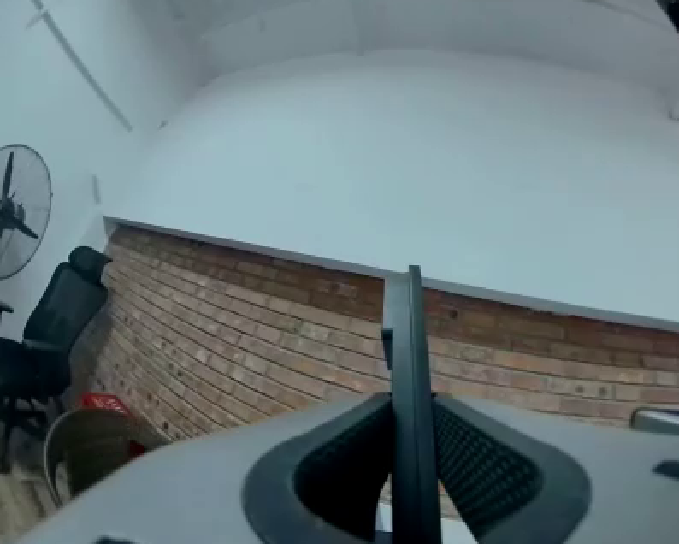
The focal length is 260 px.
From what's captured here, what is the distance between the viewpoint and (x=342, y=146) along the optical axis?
1093 mm

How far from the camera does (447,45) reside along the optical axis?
4.145ft

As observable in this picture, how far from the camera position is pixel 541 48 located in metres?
0.954

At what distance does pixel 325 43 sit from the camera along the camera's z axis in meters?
1.601

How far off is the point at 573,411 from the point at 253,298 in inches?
47.69

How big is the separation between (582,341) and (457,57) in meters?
1.731

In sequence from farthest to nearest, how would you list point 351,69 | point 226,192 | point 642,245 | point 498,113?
point 351,69 → point 226,192 → point 498,113 → point 642,245

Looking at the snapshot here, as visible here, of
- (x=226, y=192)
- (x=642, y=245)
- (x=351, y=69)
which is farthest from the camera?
(x=351, y=69)

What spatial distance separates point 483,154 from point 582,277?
0.591 m

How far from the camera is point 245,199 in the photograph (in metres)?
1.148

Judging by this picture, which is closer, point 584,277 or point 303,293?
point 584,277

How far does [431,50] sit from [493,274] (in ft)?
5.434

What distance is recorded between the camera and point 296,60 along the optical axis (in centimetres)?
178.8

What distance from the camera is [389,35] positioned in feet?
4.507

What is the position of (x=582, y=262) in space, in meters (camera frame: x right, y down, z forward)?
(0.719, -0.022, 0.556)

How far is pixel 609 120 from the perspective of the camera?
2.253ft

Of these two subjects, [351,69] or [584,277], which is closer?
[584,277]

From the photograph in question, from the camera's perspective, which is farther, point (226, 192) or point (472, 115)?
point (226, 192)

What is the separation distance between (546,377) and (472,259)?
0.441 metres

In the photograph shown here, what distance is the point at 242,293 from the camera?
3.656 feet

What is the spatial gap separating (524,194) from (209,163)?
1.597 m

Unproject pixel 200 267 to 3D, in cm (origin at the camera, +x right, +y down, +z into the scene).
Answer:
(-69.3, -1.7, 127.6)

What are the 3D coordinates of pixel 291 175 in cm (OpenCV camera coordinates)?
(-22.0, -41.8, 111.1)
